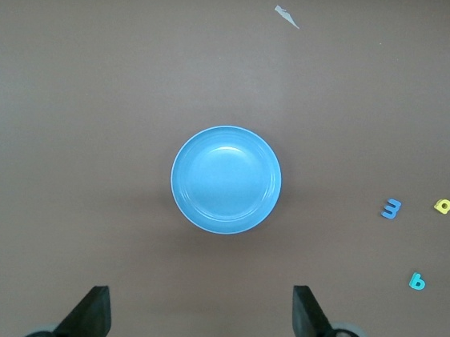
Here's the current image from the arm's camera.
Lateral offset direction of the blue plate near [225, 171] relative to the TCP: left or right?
Right, judging by the image.

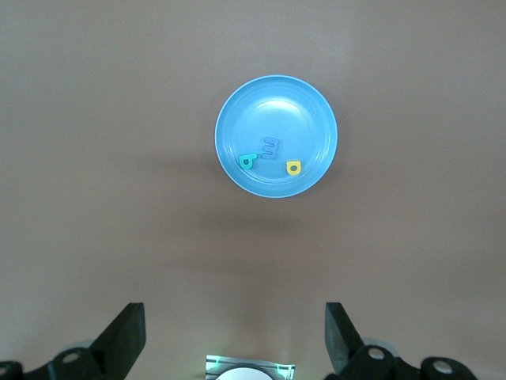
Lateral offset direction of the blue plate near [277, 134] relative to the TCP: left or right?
Right, judging by the image.

